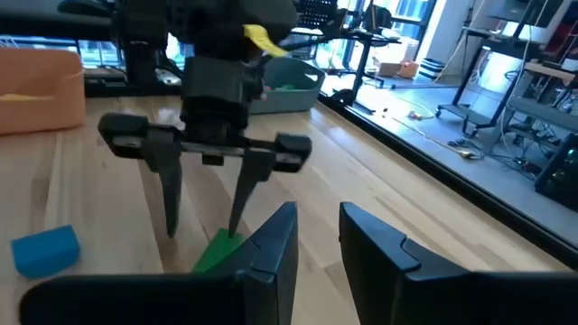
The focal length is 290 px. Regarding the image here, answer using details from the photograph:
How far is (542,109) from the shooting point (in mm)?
2430

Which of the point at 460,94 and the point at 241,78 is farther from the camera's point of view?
the point at 460,94

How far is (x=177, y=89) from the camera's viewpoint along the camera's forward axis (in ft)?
1.933

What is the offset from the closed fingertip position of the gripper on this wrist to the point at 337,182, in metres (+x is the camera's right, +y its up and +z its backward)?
(0.049, -0.009, -0.304)

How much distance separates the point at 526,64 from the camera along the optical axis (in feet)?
8.670

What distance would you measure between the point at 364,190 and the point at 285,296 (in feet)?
1.141

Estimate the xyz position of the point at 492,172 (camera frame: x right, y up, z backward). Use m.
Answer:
(1.662, -0.082, -2.451)

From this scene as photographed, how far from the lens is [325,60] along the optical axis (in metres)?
3.783

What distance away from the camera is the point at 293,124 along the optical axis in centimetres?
56.3

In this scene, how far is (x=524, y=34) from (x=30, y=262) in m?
3.802

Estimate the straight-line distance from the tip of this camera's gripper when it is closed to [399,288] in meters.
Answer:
0.051

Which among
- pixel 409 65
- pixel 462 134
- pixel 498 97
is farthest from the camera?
pixel 409 65

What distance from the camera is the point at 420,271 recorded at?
0.059 meters

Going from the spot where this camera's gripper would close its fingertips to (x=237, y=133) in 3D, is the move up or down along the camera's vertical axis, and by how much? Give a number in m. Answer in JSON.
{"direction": "up", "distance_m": 0.046}

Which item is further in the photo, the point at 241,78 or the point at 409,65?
the point at 409,65

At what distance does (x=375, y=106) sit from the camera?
132.89 inches

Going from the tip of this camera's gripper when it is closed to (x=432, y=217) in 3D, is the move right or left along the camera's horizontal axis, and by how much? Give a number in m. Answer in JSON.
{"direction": "right", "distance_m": 0.168}

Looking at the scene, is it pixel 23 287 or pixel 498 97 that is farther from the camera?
pixel 498 97

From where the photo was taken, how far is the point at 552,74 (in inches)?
97.87

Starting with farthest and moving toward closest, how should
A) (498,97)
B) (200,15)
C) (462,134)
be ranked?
(498,97) → (462,134) → (200,15)

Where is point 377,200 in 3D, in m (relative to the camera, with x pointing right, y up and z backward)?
(0.109, -0.050, -0.390)

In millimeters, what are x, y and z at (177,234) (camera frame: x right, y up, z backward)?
(-115, -70, -287)

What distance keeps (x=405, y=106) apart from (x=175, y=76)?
340.1 centimetres

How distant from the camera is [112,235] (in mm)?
273

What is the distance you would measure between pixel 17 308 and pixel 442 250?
38.1 centimetres

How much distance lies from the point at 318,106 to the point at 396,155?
0.738 feet

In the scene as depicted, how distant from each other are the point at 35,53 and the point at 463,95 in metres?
4.285
